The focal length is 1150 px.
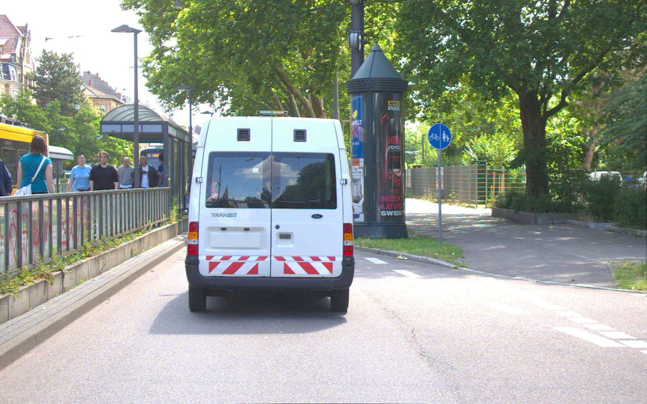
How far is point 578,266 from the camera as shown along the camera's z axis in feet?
70.2

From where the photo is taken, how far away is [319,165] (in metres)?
15.2

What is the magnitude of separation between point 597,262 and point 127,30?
36.7 feet

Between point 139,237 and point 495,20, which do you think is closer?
point 139,237

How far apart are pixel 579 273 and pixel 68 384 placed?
42.6 ft

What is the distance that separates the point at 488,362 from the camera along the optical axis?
10.3 m

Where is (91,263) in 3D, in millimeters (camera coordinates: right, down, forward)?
(-3258, 921, 16390)

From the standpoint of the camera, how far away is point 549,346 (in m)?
11.3

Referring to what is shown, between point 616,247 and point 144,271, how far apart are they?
38.5 feet

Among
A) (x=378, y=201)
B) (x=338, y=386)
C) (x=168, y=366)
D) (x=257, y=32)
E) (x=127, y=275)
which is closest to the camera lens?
(x=338, y=386)

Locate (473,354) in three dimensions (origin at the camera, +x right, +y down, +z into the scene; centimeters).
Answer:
(144, 146, 1088)

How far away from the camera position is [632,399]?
8511mm

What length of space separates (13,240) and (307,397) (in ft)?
15.6

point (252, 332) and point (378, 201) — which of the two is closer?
point (252, 332)

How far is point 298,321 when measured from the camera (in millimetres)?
13324

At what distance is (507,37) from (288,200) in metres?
20.9

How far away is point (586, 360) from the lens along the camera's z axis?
10.4 meters

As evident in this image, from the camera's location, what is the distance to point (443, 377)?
935cm

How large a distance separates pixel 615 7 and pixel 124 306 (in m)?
30.3

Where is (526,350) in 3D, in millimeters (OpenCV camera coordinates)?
(1956, 1442, 11000)

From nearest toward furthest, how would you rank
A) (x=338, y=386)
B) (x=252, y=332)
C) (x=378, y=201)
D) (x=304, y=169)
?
(x=338, y=386) < (x=252, y=332) < (x=304, y=169) < (x=378, y=201)

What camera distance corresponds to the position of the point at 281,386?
8.93 metres

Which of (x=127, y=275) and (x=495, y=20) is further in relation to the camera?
(x=495, y=20)
